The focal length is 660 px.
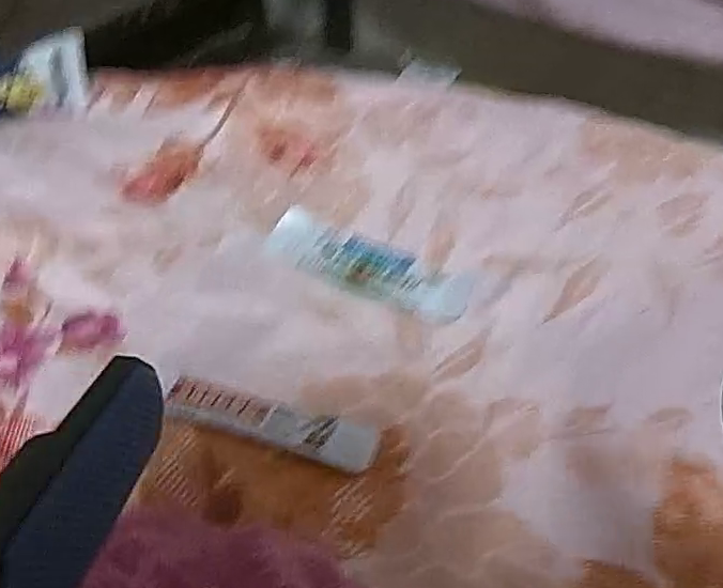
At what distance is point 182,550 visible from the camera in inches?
5.83

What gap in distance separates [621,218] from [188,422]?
165mm

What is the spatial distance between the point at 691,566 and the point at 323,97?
252 mm

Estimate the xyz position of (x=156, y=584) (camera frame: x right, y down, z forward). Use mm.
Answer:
(-49, 70, 141)

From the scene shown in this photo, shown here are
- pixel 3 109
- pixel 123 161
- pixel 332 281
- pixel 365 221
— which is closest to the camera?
pixel 332 281

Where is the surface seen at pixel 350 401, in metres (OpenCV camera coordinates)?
(-0.004, 0.031, 0.190)

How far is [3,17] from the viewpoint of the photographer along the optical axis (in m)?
1.057

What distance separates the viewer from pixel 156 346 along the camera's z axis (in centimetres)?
20.2

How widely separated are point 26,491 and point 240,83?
279 millimetres

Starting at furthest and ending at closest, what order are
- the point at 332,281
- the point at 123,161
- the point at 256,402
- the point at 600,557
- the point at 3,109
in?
the point at 3,109 → the point at 123,161 → the point at 332,281 → the point at 256,402 → the point at 600,557

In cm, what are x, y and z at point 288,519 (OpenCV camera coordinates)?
(-1.9, 5.6, 15.5)

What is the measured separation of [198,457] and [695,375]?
0.142 meters

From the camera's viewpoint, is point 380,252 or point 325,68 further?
point 325,68

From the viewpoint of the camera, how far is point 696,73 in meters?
0.945

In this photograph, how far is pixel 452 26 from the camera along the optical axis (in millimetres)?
1202

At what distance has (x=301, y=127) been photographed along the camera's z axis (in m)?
0.292

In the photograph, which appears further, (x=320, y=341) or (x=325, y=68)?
(x=325, y=68)

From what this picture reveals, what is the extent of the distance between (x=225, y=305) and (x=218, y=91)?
144 millimetres

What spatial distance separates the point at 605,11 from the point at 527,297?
2.733 ft

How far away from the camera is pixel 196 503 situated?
0.158 meters

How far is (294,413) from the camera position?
17.8cm

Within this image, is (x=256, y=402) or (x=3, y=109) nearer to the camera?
(x=256, y=402)

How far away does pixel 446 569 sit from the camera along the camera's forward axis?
146 mm
